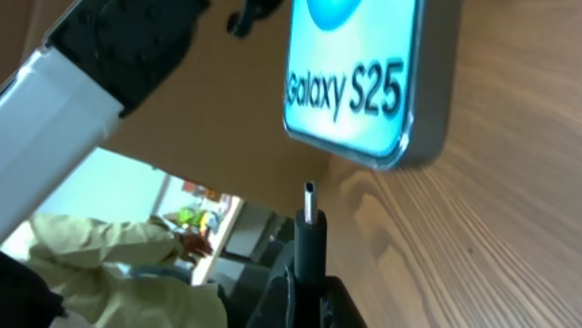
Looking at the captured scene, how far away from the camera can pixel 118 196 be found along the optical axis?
2548 mm

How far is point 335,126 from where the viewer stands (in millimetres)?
90

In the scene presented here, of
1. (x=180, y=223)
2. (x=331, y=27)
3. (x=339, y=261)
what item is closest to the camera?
(x=331, y=27)

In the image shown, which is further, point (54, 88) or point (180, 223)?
point (180, 223)

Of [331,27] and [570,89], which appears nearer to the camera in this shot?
[331,27]

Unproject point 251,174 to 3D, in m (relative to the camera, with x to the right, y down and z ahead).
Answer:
(-0.075, 0.020, 0.863)

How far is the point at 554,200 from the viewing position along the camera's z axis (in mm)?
365

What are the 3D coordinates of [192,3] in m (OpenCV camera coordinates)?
(-0.051, -0.084, 0.225)

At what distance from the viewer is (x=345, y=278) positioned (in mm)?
664

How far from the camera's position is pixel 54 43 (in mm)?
226

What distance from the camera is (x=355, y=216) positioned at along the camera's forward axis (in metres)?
0.697

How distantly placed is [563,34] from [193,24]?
37.0 cm

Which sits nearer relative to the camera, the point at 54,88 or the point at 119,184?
the point at 54,88

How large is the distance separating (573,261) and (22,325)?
1.347 feet

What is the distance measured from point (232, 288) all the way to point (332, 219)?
194.9 centimetres

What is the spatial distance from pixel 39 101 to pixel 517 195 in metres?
0.392

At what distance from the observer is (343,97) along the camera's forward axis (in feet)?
0.280

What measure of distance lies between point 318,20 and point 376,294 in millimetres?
526

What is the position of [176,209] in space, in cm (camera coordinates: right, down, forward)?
(-64.1, 25.4, 250.7)

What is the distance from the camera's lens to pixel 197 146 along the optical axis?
816 mm

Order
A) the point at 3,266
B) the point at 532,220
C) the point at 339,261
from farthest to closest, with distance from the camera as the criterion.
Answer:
the point at 339,261 → the point at 532,220 → the point at 3,266

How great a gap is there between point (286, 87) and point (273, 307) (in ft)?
0.217

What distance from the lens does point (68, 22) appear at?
0.222 metres
